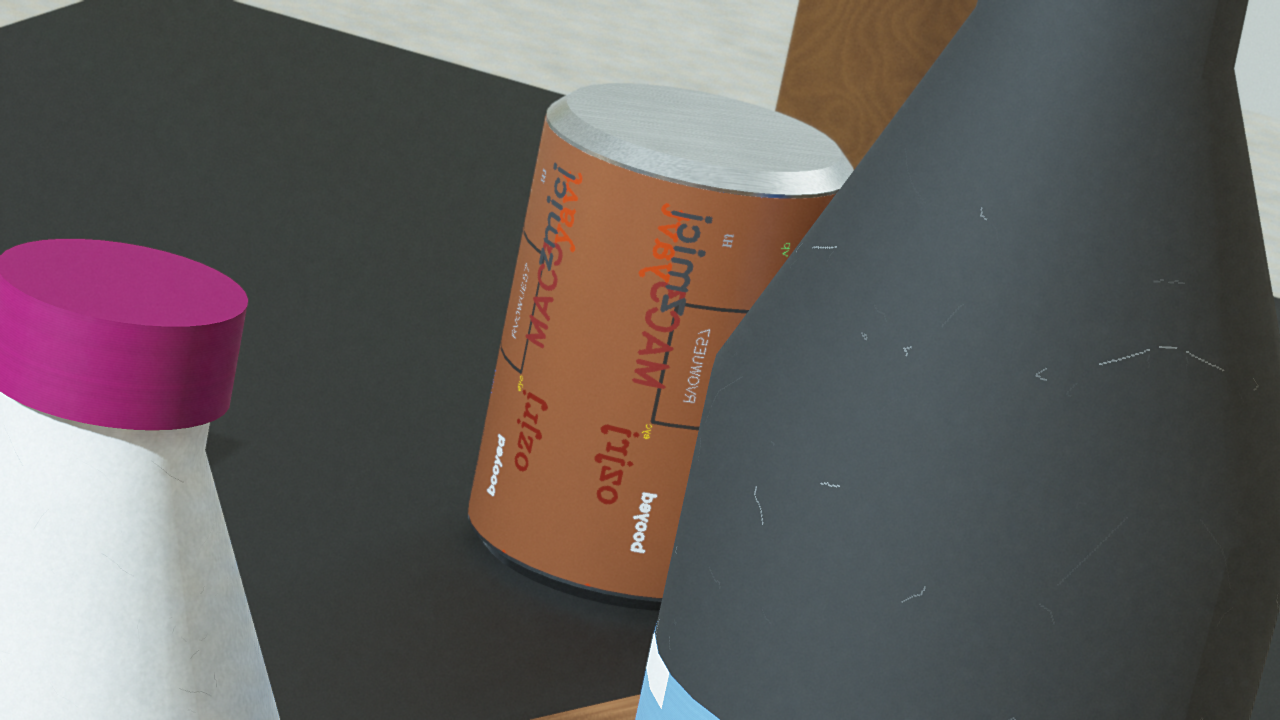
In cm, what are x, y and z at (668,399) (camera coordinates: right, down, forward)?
(0.7, 0.9, 87.9)

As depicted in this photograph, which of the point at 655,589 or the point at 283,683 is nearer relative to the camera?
the point at 283,683

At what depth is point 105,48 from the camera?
128.1 centimetres

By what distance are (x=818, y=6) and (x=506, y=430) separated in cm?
234.2

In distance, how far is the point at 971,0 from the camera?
124.83 inches

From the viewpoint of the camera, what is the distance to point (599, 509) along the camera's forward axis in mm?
889

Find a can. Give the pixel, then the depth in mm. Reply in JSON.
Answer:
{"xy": [631, 321], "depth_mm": 874}

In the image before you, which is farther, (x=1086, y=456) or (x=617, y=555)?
(x=617, y=555)

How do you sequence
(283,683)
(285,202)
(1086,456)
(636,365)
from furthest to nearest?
1. (285,202)
2. (636,365)
3. (283,683)
4. (1086,456)

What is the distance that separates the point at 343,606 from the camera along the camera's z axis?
867 millimetres

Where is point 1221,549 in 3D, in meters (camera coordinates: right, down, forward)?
(0.069, 0.022, 0.450)

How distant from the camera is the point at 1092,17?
44.5cm

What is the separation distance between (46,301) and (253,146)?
76.8 centimetres

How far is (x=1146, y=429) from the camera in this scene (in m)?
0.444

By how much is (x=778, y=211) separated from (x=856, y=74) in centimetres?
236.2

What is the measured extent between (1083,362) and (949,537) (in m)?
0.026

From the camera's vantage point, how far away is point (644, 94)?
91.4 cm

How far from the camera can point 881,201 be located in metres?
0.457
